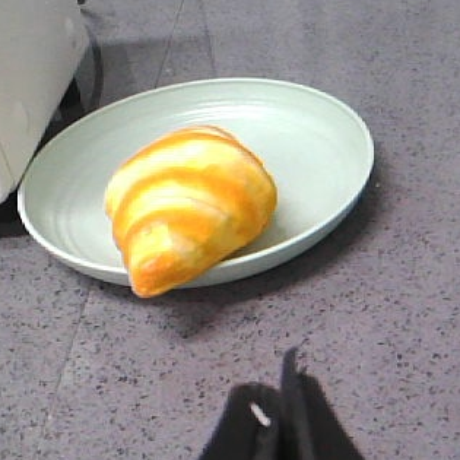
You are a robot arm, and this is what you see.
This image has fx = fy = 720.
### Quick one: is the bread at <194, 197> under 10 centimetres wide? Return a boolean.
True

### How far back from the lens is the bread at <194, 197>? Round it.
32 centimetres

